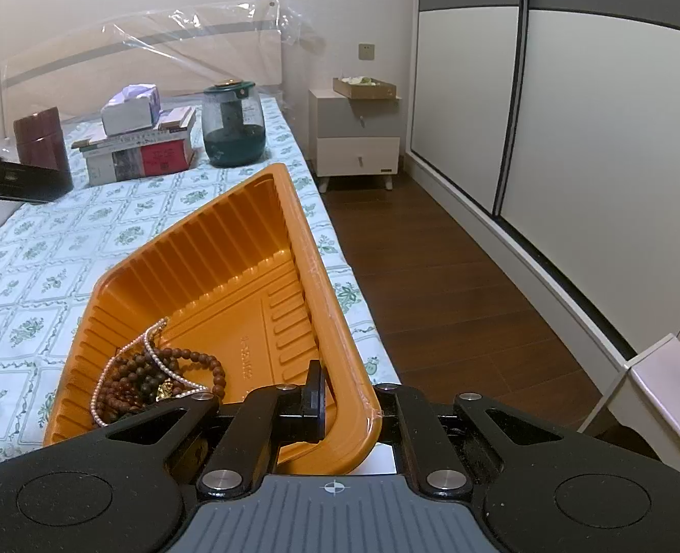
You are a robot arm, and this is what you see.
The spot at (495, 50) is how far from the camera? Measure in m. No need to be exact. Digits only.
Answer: 1.13
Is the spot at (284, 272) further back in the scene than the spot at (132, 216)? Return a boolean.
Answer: false
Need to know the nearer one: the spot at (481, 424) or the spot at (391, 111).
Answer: spot at (481, 424)
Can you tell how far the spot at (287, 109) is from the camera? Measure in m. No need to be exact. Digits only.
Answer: 1.76
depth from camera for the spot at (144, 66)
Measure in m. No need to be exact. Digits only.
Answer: 1.45
